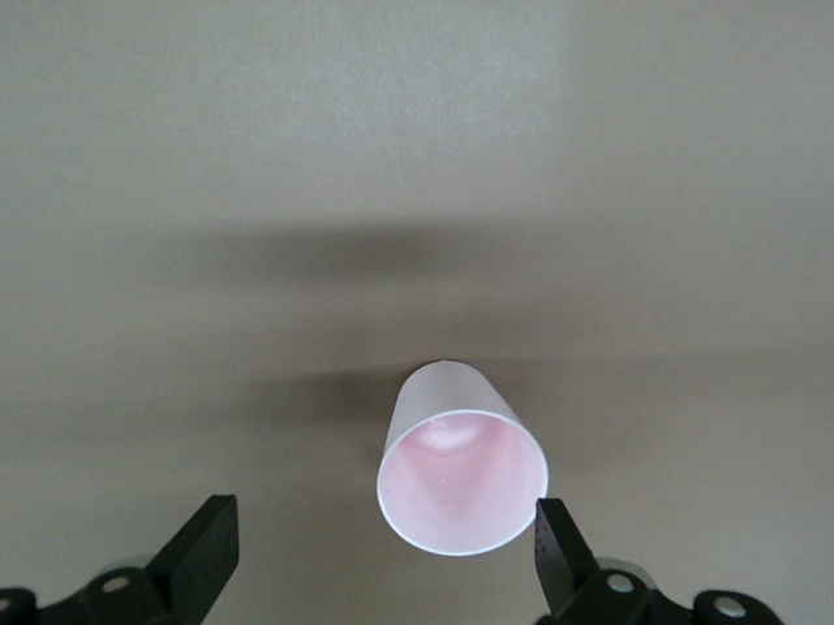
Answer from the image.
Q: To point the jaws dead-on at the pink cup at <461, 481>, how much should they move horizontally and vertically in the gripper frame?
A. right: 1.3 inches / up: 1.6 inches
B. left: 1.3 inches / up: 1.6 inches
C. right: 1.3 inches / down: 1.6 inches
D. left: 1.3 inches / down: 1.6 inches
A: C
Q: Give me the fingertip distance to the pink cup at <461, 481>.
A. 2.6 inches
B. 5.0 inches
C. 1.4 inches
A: B
